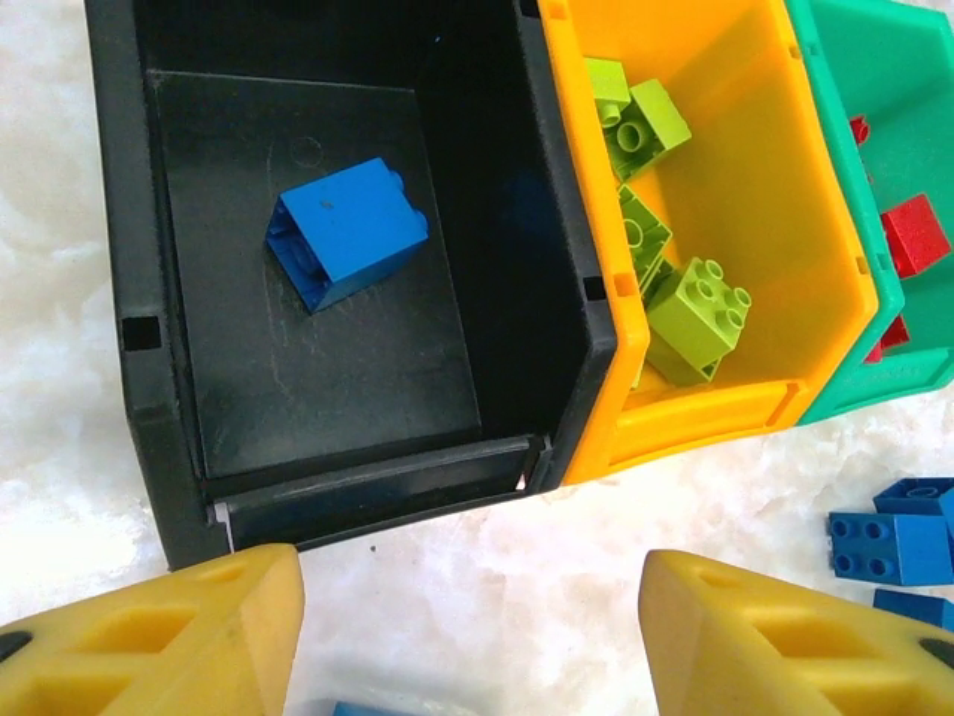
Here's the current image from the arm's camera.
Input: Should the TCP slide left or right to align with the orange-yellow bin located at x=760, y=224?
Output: Right
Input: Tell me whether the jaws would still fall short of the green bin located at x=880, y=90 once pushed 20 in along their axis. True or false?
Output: False
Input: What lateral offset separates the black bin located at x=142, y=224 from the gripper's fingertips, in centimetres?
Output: Left by 6.8 cm
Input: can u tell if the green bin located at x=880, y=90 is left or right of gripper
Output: Right
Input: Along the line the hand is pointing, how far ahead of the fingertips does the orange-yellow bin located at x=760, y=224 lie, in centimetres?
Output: Around 17.4 cm
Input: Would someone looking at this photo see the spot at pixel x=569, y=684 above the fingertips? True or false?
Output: False
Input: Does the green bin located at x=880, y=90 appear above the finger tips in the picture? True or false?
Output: True
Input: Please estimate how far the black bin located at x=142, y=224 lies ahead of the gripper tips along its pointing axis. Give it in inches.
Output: Around 2.0 in
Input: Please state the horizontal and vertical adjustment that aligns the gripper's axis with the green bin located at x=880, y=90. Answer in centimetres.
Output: Right by 20.7 cm and up by 6.7 cm
